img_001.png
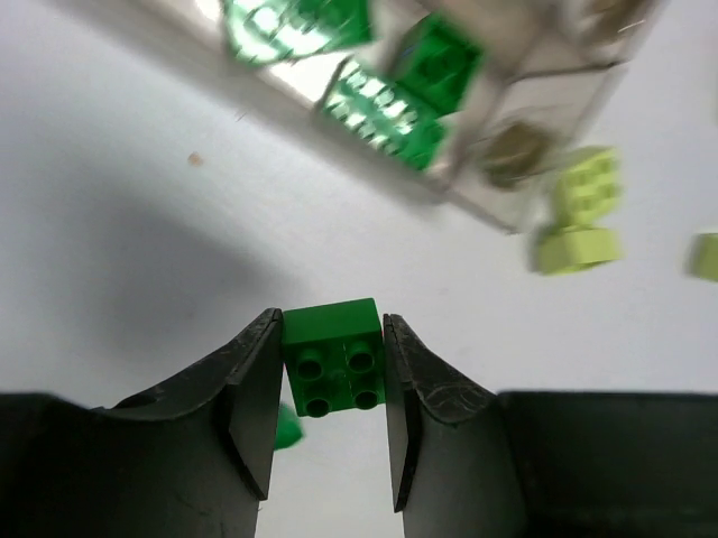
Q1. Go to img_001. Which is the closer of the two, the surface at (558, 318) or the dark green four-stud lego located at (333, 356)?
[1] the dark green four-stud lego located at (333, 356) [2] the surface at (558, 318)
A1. [1] the dark green four-stud lego located at (333, 356)

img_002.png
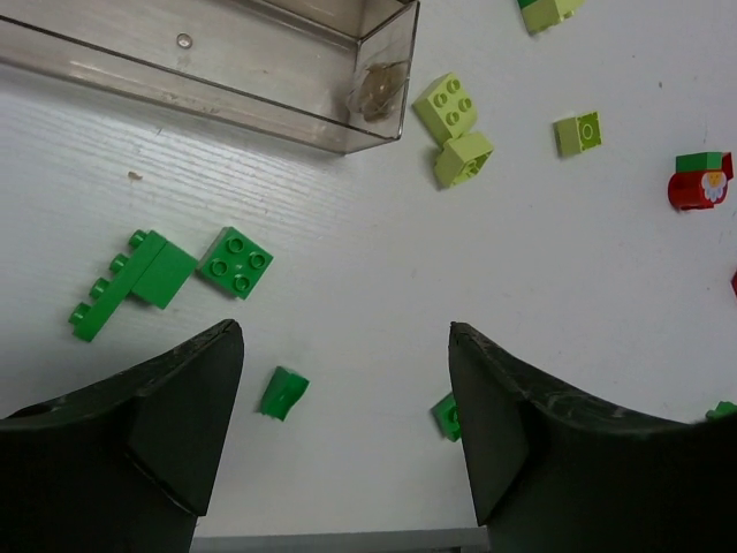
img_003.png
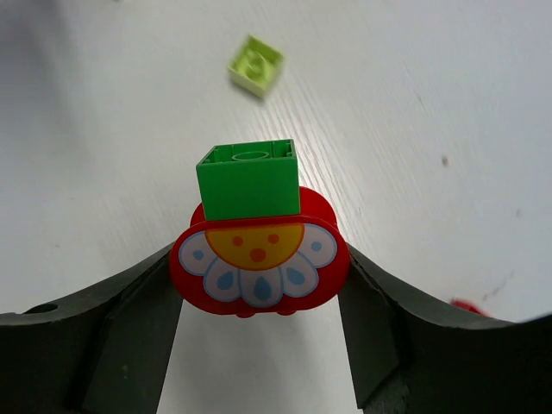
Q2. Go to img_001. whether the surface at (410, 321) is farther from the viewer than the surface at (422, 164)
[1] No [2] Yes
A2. [2] Yes

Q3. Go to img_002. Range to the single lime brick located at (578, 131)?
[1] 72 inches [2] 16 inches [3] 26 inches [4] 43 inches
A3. [2] 16 inches

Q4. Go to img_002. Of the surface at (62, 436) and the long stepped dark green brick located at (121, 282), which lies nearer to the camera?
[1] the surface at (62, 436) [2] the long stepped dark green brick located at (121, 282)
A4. [1] the surface at (62, 436)

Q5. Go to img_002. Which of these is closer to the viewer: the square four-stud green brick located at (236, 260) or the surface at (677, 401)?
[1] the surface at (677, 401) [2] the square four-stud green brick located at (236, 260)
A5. [2] the square four-stud green brick located at (236, 260)

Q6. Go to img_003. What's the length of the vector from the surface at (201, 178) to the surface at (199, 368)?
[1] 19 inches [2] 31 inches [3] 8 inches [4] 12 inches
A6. [3] 8 inches

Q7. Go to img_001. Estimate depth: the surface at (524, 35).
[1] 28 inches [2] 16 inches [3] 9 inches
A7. [3] 9 inches

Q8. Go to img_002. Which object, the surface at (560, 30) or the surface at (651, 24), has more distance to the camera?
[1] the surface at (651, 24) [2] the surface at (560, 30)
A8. [1] the surface at (651, 24)

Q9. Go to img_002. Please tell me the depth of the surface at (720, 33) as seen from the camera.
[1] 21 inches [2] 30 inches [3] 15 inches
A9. [1] 21 inches

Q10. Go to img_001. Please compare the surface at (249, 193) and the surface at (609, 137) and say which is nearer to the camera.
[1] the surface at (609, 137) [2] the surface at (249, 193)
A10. [2] the surface at (249, 193)

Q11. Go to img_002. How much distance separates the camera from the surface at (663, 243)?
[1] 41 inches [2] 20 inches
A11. [2] 20 inches

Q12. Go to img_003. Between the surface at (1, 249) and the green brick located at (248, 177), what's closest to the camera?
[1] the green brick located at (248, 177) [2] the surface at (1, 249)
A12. [1] the green brick located at (248, 177)

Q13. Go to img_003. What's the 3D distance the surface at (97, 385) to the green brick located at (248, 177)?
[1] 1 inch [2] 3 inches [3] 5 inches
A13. [2] 3 inches

